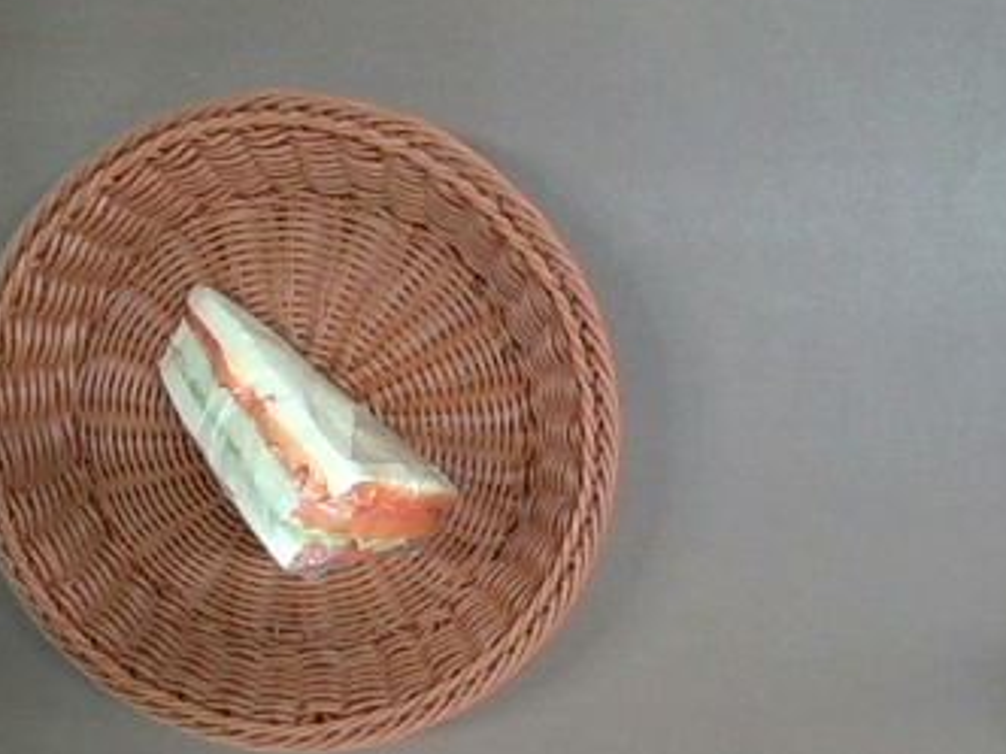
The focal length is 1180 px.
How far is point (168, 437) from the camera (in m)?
0.56
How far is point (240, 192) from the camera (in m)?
0.54
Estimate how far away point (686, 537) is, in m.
0.58
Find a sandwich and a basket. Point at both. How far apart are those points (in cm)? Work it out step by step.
Sandwich: at (298, 437), depth ≈ 46.4 cm
Basket: at (80, 261), depth ≈ 52.4 cm
Difference in the image plane ≈ 13.7 cm
Depth difference = 52.4 − 46.4 = 6.0 cm
Straight-line distance = √(difference in the image plane² + depth difference²) = √(13.7² + 6.0²) = 15.0 cm
